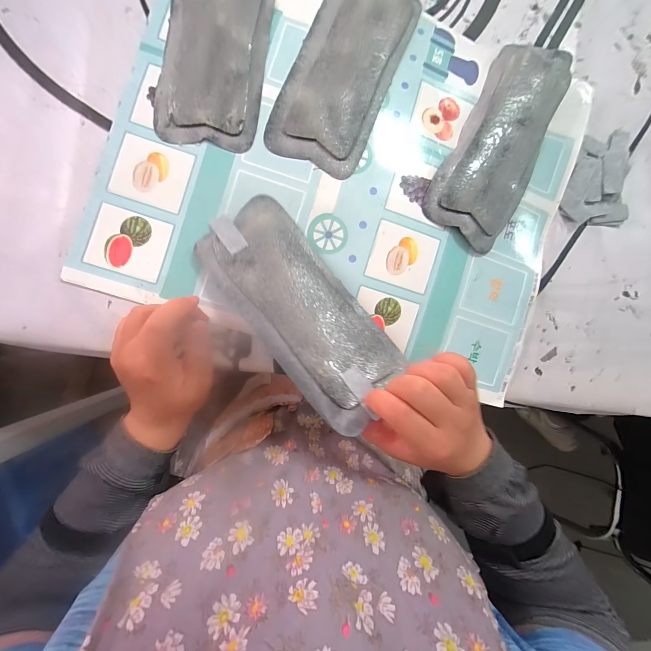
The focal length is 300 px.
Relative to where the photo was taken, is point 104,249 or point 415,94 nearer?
point 104,249

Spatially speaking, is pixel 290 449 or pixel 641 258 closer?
pixel 290 449

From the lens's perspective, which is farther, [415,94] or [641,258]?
[641,258]

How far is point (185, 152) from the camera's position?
29.6 cm

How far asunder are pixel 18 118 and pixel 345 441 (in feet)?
1.470

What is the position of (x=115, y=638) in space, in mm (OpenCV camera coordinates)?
(-118, 176, 171)

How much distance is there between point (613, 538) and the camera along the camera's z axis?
81.5 centimetres

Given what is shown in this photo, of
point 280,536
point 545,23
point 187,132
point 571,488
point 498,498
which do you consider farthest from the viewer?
point 571,488

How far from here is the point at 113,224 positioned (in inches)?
11.39

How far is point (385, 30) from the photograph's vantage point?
0.311 metres

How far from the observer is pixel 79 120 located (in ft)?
0.942

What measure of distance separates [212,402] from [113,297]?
219mm

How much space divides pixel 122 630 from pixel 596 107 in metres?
0.655

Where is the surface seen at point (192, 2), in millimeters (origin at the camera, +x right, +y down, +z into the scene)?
(-126, -307, 289)

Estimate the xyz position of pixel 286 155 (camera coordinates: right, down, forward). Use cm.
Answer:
(-3.9, -17.0, 30.4)

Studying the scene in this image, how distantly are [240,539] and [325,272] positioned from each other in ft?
0.753

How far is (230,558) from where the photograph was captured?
8.28 inches

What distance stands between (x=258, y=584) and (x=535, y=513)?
0.257m

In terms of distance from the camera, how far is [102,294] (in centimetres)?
29.0

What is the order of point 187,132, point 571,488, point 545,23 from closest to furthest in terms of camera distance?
point 187,132
point 545,23
point 571,488

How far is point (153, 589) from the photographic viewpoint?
0.193m

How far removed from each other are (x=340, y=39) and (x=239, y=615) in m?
0.484

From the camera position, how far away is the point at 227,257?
0.937 feet
